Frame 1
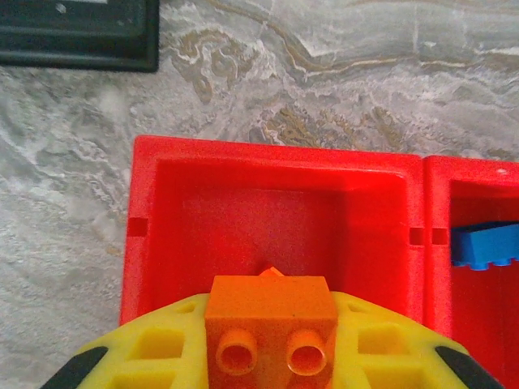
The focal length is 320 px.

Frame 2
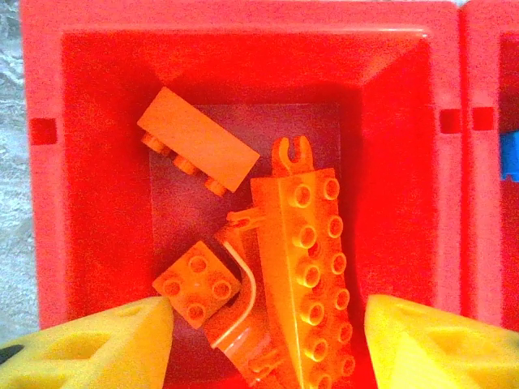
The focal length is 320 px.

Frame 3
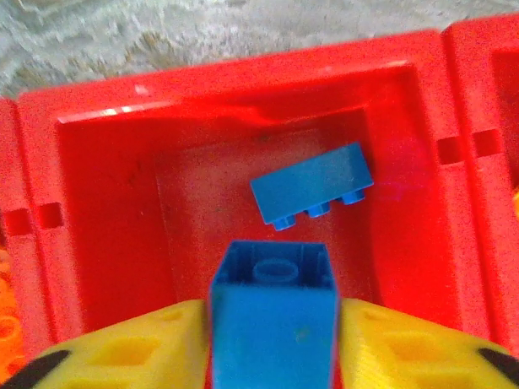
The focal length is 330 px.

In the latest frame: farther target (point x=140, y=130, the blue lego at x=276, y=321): Point x=140, y=130.
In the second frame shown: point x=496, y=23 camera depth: 3.6 in.
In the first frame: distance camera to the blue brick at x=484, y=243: 7.3 in.
